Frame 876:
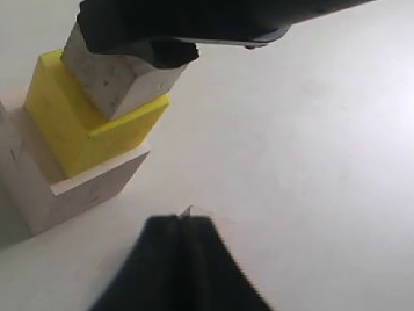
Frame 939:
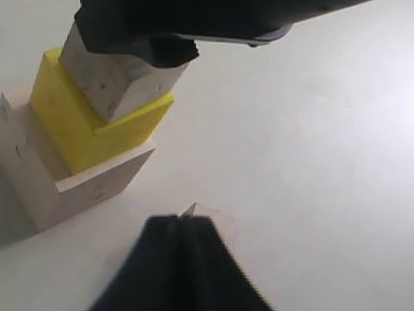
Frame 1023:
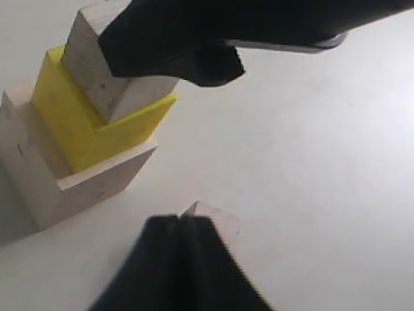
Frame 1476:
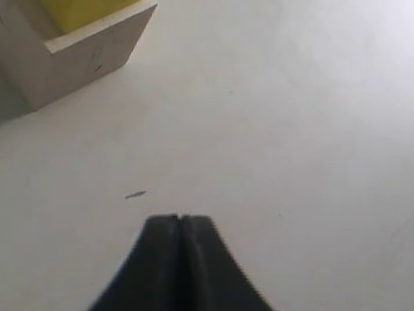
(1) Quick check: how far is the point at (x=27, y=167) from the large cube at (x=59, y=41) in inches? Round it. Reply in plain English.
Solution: The straight-line distance between the point at (x=27, y=167) and the large cube at (x=59, y=41) is 4 inches.
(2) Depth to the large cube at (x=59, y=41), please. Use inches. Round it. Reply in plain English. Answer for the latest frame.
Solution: The distance between the camera and the large cube at (x=59, y=41) comes out to 12 inches.
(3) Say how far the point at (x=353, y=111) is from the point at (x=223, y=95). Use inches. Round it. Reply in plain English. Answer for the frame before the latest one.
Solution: The 3D distance between the point at (x=353, y=111) and the point at (x=223, y=95) comes to 6 inches.
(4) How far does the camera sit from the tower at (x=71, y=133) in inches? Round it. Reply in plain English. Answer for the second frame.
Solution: From the look of it, the tower at (x=71, y=133) is 14 inches from the camera.
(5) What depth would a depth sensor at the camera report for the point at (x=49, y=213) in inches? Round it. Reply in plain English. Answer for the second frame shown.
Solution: The depth of the point at (x=49, y=213) is 15 inches.
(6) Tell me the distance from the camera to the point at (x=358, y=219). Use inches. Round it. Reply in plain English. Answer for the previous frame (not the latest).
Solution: The point at (x=358, y=219) appears at a camera distance of 22 inches.
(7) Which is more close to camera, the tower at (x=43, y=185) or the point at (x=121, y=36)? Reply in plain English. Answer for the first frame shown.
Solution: Comparing the tower at (x=43, y=185) and the point at (x=121, y=36), the smaller distance from the camera belongs to the point at (x=121, y=36).
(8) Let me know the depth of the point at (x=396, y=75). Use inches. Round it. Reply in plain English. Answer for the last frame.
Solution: The z-distance from the camera to the point at (x=396, y=75) is 20 inches.
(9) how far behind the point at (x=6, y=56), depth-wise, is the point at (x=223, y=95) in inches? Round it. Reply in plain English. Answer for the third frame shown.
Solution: The extra depth of the point at (x=223, y=95) over the point at (x=6, y=56) is 3 inches.
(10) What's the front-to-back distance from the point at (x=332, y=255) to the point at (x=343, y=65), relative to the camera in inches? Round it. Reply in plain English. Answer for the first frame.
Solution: The depth gap between the point at (x=332, y=255) and the farther point at (x=343, y=65) is 5 inches.
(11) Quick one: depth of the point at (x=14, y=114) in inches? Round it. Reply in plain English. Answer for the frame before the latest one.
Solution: The estimated depth of the point at (x=14, y=114) from the camera is 15 inches.
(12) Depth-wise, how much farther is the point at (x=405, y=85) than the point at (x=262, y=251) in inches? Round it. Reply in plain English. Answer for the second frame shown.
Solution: From the camera, the point at (x=405, y=85) is more distant than the point at (x=262, y=251) by 7 inches.
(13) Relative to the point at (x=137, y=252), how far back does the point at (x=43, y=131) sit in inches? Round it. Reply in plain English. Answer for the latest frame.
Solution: The depth gap between the point at (x=137, y=252) and the farther point at (x=43, y=131) is 11 inches.
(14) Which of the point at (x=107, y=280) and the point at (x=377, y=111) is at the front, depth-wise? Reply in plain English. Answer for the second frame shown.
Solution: Depth-wise, of the point at (x=107, y=280) and the point at (x=377, y=111), the nearer is the point at (x=107, y=280).
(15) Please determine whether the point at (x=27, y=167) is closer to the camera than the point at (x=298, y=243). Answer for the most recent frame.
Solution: yes
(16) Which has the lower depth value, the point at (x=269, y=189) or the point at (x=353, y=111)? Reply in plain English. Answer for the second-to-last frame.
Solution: Checking the point at (x=269, y=189) against the point at (x=353, y=111), the one with less depth is the point at (x=269, y=189).
